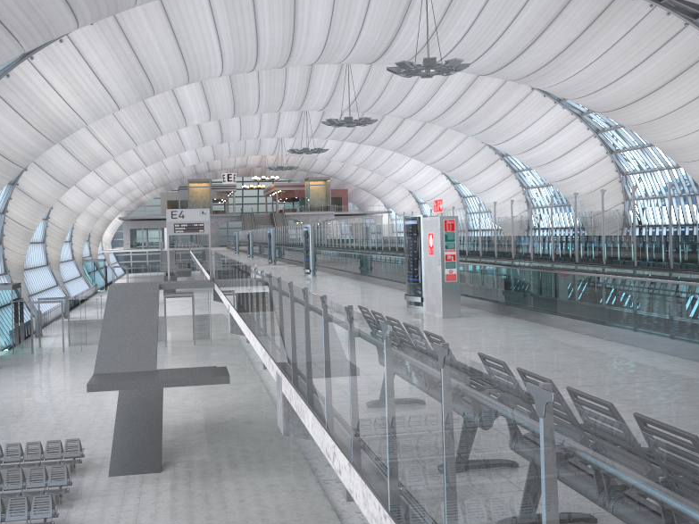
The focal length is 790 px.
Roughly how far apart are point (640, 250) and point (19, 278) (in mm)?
55479

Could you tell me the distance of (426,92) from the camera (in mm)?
61528

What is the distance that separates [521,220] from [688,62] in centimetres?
3254

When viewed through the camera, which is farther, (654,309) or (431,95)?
(431,95)

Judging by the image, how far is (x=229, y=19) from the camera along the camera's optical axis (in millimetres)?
39030

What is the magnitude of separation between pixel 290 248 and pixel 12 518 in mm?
26403

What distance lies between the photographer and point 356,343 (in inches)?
202

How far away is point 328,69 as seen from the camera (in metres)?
57.9

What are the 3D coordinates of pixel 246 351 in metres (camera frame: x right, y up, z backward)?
(-5.92, -5.13, -45.61)

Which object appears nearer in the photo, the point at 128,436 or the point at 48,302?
the point at 128,436

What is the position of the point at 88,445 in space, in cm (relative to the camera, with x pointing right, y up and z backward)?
(-830, -585, -2517)

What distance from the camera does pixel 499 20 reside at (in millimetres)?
42457

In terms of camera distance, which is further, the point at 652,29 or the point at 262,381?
the point at 652,29

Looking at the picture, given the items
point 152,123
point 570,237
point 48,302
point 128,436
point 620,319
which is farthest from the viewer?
point 152,123

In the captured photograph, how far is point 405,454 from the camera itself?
161 inches

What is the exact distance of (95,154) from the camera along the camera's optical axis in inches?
2312

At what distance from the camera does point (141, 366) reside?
2196 cm

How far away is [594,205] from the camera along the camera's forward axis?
14327 mm

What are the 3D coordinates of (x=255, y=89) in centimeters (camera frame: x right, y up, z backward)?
(-704, 1293, -5881)

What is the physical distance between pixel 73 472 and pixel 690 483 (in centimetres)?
2289

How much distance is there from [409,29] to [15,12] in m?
24.1

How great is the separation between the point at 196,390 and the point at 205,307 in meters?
14.6

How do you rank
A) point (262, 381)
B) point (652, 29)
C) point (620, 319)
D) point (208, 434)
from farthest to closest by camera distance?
point (652, 29), point (262, 381), point (208, 434), point (620, 319)
